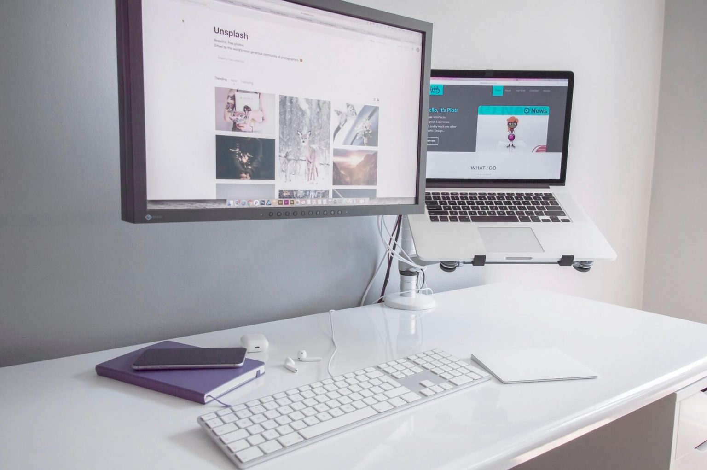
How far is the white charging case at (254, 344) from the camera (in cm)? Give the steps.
Opposite edges: (240, 343), (268, 343)
Real span parallel to the image plane: about 4.4 cm
Span in pixels = 268 - 240 = 28 px
Focal length: about 490 px
Depth = focal length * real span / span in pixels = 490 * 4.4 / 28 = 77.0 cm
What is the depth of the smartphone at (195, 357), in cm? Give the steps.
Opposite edges: (135, 359), (245, 356)
Real span parallel to the image plane: about 14.8 cm
Span in pixels = sqrt((245 - 135)^2 + (359 - 356)^2) = 110 px
Depth = focal length * real span / span in pixels = 490 * 14.8 / 110 = 65.9 cm
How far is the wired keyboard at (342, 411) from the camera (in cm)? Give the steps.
Opposite edges: (217, 442), (472, 365)
Real span parallel to the image plane: about 29.5 cm
Span in pixels = sqrt((472 - 217)^2 + (442 - 365)^2) = 266 px
Depth = focal length * real span / span in pixels = 490 * 29.5 / 266 = 54.3 cm
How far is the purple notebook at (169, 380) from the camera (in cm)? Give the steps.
Opposite edges: (95, 370), (264, 364)
Real span parallel to the image plane: about 21.4 cm
Span in pixels = sqrt((264 - 95)^2 + (370 - 364)^2) = 169 px
Depth = focal length * real span / span in pixels = 490 * 21.4 / 169 = 62.0 cm
